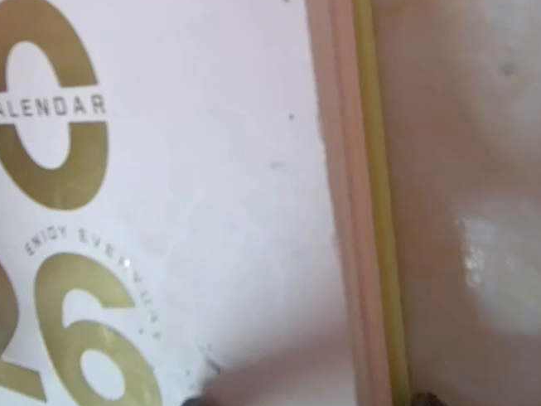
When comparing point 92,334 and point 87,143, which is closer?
point 87,143

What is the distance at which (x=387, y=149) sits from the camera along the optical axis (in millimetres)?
92

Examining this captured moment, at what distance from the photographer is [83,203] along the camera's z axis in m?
0.108

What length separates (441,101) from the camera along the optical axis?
0.084 metres

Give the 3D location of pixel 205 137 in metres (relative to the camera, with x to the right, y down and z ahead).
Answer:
(-0.010, -0.010, 0.086)

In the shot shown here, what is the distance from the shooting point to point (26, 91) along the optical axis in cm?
10.6

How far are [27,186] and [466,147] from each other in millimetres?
86

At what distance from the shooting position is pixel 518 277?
3.43 inches

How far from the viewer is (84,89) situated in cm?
9.7

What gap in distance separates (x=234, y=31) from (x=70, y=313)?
7.5 centimetres

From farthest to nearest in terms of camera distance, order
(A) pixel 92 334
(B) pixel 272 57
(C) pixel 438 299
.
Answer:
(A) pixel 92 334
(C) pixel 438 299
(B) pixel 272 57

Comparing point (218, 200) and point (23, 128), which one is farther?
point (23, 128)

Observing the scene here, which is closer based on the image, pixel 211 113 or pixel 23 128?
pixel 211 113

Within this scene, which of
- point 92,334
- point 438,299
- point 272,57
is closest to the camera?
point 272,57

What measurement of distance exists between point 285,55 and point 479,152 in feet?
0.111

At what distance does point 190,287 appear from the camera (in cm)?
10.1

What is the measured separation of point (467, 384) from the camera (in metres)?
0.099

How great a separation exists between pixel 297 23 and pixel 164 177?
3.6 centimetres

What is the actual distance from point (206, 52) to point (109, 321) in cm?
6.1

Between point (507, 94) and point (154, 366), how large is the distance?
0.081 metres

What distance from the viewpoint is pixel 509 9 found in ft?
0.242

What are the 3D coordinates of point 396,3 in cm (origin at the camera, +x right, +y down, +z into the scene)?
(2.0, -2.9, 8.2)

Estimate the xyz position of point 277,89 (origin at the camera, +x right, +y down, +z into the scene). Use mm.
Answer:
(1, -15, 76)
